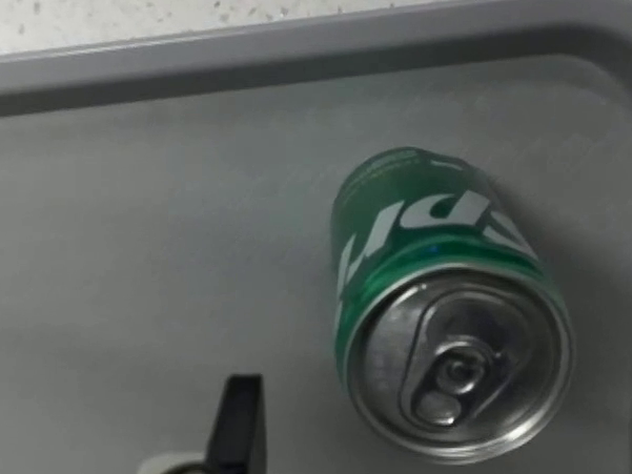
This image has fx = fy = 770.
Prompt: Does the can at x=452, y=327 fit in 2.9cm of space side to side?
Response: no

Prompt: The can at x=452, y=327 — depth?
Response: 0.175m

